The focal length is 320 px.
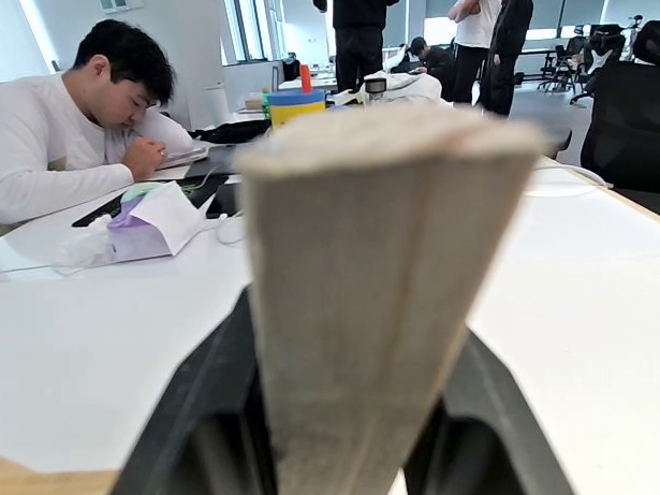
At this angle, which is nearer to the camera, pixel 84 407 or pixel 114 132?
pixel 84 407

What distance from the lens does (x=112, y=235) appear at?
0.505m

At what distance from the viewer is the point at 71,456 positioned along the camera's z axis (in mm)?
245

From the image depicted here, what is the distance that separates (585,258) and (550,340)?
0.181 meters

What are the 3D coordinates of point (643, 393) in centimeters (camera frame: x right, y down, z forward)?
(25.0, 11.7, 24.9)

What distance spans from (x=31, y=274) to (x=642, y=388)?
30.04 inches

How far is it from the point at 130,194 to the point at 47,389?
1.717ft

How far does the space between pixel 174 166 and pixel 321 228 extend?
3.607ft

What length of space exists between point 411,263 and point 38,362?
17.65 inches

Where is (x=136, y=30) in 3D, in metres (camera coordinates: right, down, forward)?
(-0.522, -0.584, 0.916)

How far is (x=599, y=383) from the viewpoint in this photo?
0.260 metres

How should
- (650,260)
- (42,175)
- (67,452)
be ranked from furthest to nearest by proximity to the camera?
(42,175) → (650,260) → (67,452)

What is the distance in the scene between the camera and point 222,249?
530 mm

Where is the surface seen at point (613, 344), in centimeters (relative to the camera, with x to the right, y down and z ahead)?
(26.2, 9.0, 29.4)

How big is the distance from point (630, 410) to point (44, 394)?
503 mm

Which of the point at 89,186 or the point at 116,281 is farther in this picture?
the point at 89,186

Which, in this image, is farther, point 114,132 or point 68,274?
point 114,132

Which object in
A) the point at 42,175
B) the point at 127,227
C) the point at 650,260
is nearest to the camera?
the point at 650,260

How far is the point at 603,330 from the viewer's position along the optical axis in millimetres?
311

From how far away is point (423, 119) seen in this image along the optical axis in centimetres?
5.5

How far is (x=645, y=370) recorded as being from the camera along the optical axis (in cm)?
26.6

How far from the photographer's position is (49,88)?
0.867 meters

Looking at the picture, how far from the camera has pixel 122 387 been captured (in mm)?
302
